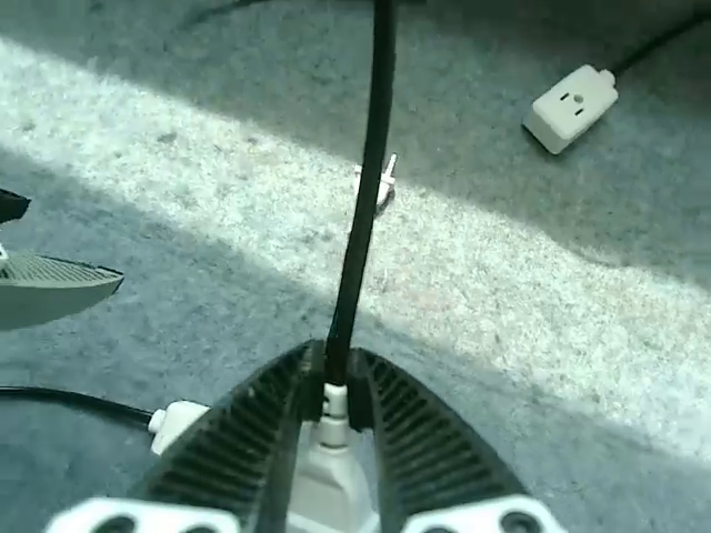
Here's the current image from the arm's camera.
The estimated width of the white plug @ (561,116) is 3.1 centimeters.
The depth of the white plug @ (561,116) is 28.5 centimeters.
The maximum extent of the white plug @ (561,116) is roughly 5.8 centimeters.
